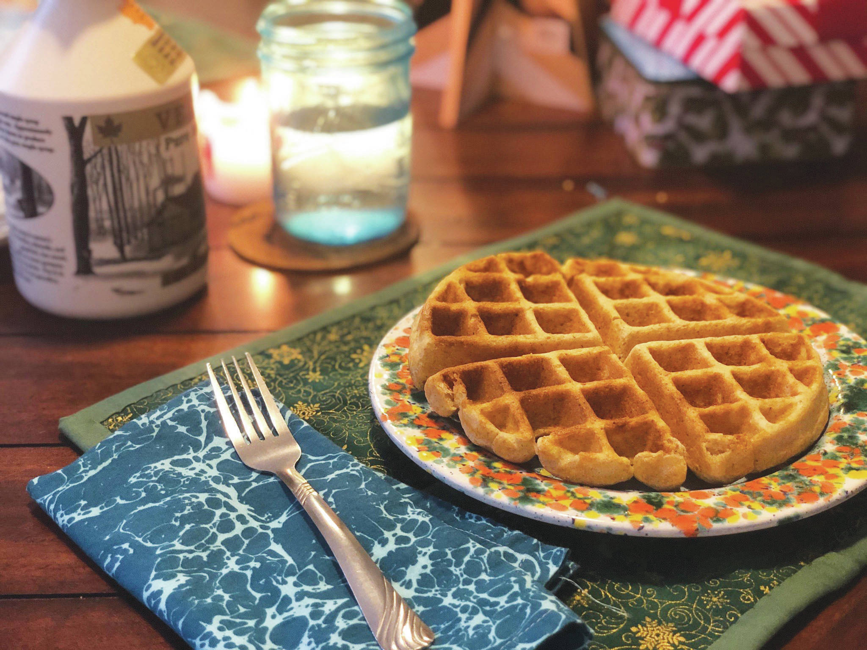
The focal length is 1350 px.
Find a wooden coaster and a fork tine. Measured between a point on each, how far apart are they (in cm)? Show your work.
Wooden coaster: at (303, 253), depth ≈ 75.9 cm
Fork tine: at (240, 407), depth ≈ 57.1 cm
Offset across the image ≈ 7.6 cm
Depth offset = 75.9 - 57.1 = 18.8 cm
Distance = sqrt(offset across the image^2 + depth offset^2) = sqrt(7.6^2 + 18.8^2) = 20.3 cm
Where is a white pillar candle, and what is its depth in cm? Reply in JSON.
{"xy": [236, 146], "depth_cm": 80.0}
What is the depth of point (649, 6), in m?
0.886
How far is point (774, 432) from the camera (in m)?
0.536
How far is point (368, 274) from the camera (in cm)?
74.3
